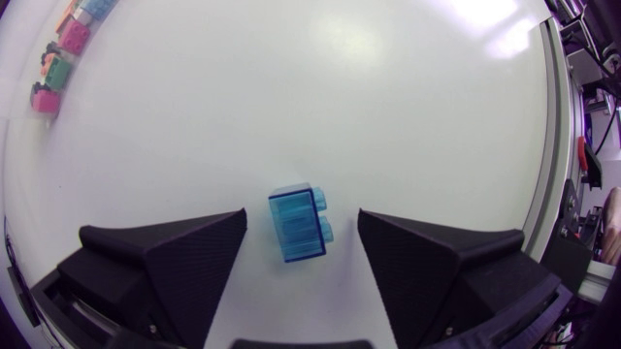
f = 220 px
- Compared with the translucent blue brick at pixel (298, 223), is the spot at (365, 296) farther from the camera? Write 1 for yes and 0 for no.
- 1
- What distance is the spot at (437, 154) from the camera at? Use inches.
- Approximately 4.8in.
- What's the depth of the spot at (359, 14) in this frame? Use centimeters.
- Approximately 12.5cm.
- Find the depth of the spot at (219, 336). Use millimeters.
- Approximately 117mm.
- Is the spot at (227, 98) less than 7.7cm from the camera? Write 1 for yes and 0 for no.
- 0
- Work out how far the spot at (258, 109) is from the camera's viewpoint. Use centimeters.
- Approximately 12.3cm.
